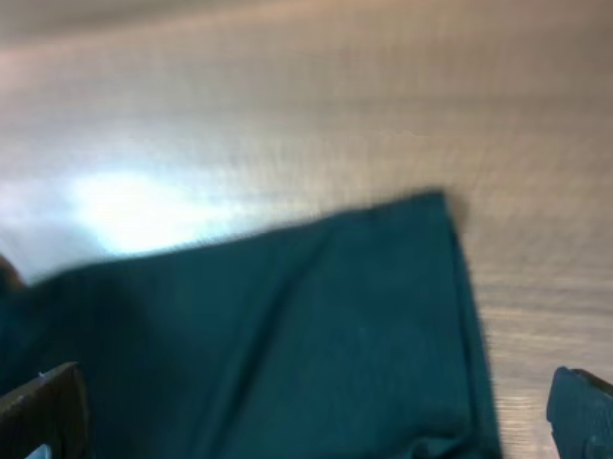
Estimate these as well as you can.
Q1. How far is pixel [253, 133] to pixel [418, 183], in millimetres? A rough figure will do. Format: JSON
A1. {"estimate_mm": 129}

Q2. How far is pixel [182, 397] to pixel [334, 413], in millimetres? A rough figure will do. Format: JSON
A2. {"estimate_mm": 111}

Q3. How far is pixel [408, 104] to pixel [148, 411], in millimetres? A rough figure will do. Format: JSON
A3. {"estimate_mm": 284}

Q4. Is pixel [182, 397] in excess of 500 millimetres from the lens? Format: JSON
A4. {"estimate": false}

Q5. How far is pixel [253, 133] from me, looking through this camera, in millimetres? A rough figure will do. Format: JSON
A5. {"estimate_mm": 358}

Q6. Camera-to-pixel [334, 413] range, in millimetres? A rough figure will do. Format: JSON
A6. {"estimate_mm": 307}

